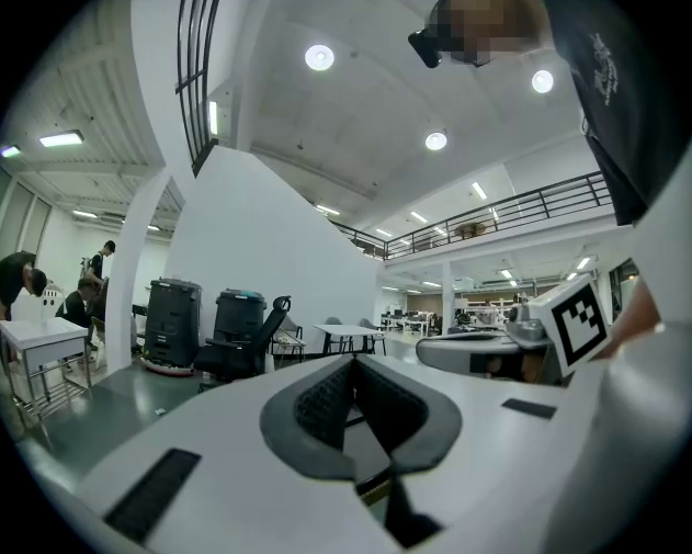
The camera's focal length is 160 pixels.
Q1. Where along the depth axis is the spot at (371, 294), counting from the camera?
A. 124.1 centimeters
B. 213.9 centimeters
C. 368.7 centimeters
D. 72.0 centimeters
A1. C

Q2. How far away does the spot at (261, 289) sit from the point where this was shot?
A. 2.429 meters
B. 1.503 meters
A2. A

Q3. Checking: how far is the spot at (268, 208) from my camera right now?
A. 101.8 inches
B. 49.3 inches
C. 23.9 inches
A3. A

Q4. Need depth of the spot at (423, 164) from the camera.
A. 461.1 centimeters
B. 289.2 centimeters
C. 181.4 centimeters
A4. A

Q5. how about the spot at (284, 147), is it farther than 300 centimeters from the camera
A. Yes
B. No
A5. A

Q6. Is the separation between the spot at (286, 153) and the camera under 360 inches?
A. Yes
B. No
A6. A

